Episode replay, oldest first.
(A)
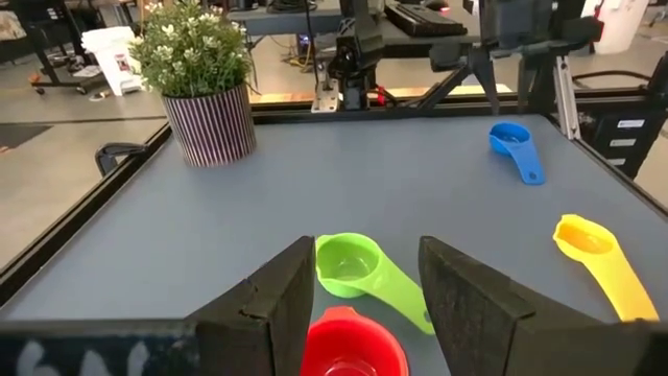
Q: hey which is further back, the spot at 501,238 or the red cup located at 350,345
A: The spot at 501,238.
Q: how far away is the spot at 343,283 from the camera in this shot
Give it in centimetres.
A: 30.6 centimetres.
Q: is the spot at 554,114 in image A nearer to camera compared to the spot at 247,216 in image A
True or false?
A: False.
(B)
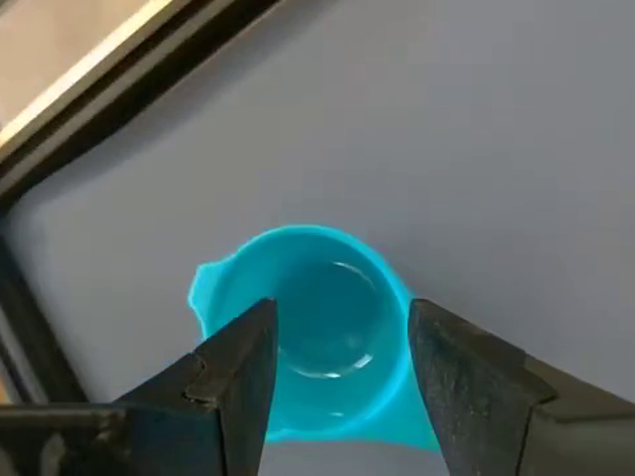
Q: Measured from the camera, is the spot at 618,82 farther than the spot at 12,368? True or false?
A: False.
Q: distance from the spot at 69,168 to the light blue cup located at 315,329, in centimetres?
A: 14.8 centimetres.
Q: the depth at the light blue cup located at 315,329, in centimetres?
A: 17.8 centimetres.
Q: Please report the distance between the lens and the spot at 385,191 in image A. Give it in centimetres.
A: 46.5 centimetres.
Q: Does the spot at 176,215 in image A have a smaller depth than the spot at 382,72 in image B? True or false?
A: False.
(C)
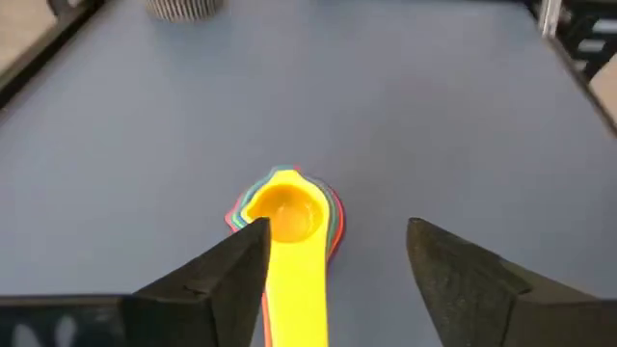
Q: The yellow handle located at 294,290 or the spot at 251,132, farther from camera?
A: The spot at 251,132.
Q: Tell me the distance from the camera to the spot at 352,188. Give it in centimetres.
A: 31.7 centimetres.
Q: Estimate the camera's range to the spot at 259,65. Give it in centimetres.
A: 42.5 centimetres.
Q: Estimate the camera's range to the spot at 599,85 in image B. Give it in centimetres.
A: 16.5 centimetres.
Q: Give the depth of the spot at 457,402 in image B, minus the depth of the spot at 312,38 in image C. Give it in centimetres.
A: -38.8 centimetres.
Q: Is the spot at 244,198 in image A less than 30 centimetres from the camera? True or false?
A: False.
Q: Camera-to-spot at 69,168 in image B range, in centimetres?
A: 21.1 centimetres.
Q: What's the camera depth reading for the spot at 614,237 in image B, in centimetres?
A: 16.4 centimetres.
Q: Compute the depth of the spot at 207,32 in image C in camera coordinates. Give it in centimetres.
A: 46.5 centimetres.
